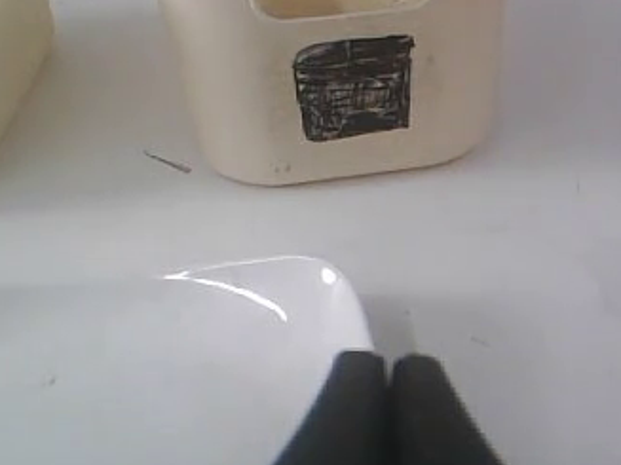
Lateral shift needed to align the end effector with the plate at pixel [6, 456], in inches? left 5.2
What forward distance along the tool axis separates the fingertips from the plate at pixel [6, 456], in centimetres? 17.4
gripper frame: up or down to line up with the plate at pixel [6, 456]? down
